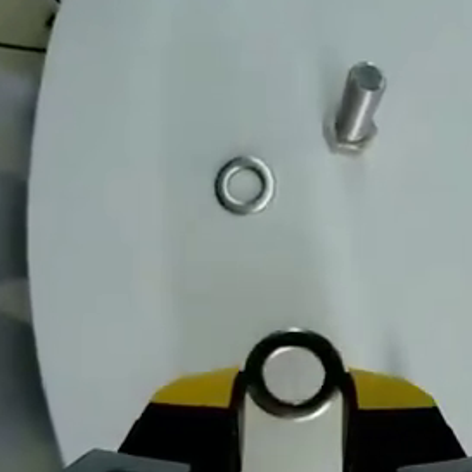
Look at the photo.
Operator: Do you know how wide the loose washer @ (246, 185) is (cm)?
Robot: 3.5 centimetres
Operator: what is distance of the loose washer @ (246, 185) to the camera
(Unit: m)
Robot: 0.219 metres
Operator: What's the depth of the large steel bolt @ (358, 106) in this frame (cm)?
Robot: 17.4 centimetres
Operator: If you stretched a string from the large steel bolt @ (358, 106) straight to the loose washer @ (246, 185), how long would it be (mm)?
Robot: 83 millimetres
